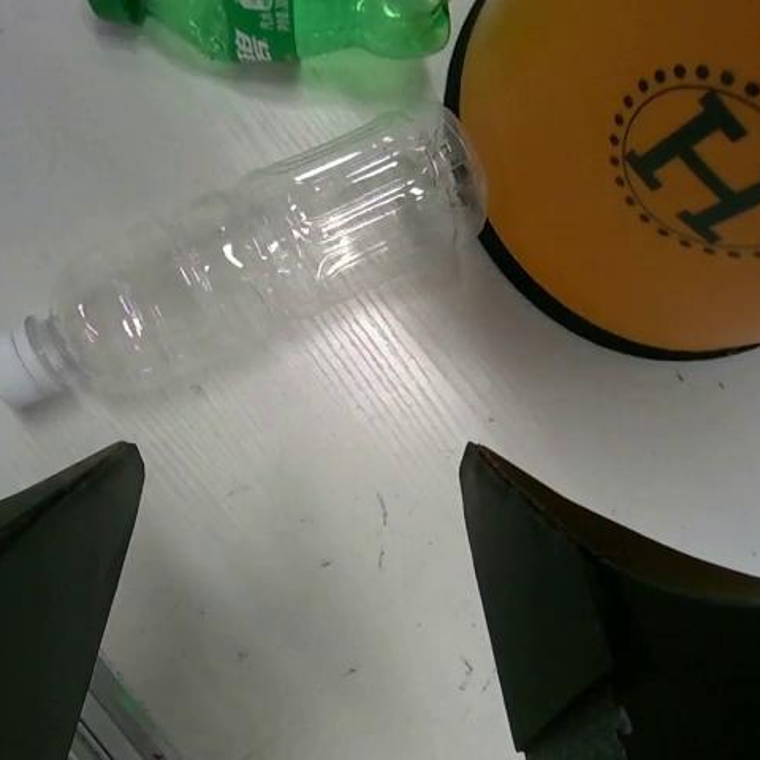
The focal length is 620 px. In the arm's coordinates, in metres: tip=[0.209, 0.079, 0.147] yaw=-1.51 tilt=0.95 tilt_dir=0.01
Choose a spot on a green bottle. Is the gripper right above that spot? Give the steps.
Green bottle: at (233, 30)
Going straight down, the gripper lands at: (291, 442)
Offset right in the picture ≈ -0.027 m
Offset up in the picture ≈ 0.176 m
Picture right, in the arm's axes = (cos(yaw), sin(yaw)) = (cos(-1.51), sin(-1.51)) = (0.061, -0.998)
Picture up, in the arm's axes = (-sin(yaw), cos(yaw)) = (0.998, 0.061)
Move = offset right × picture right + offset up × picture up = -0.027 × (0.061, -0.998) + 0.176 × (0.998, 0.061) = (0.174, 0.038) m
Goal = tip + move = (0.209, 0.079) + (0.174, 0.038) = (0.383, 0.117) m
Distance to move = √(0.174² + 0.038²) = 0.178 m
Lined up (within 0.02 m)? 0.178 ≥ 0.02, so no
